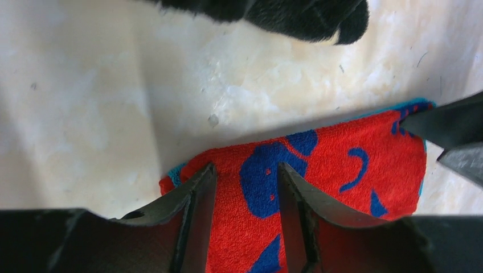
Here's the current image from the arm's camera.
Left or right: where is the towel near (357, 157) relative to the jaws? Right
gripper pushed 2.4 in where it points... still short of the towel near (357, 157)? Reply YES or NO. NO
